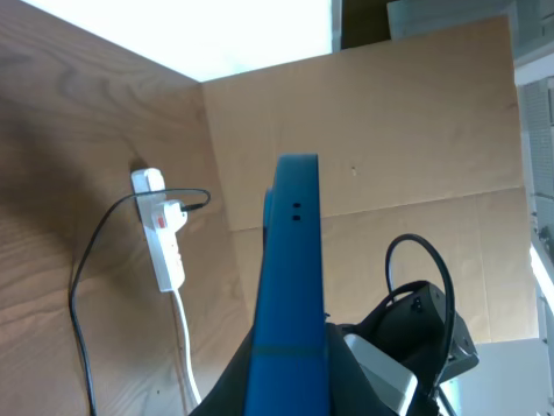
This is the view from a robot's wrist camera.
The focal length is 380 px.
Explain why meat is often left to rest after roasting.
Resting lets the juices settle back through the meat, so less runs out when it is cut.
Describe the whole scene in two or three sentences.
A blue gripper part points up through the middle of the view, with a dark device and a looping black cable to its right. On the left, a white power strip with a plug in it sits on a brown wood-grain surface, with a black cable and a white cable nearby. A large sheet of brown cardboard fills much of the background, with a bright white area above.
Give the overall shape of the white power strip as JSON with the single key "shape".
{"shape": "long rectangular bar"}
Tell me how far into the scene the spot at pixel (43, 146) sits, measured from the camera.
The depth is 44.6cm.
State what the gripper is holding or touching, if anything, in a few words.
Nothing that can be seen
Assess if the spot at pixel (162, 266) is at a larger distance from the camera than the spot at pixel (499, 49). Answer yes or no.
No
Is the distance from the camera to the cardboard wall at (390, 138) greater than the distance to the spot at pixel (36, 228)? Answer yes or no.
Yes
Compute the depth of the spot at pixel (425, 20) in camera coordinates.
I'd say 269.7cm.
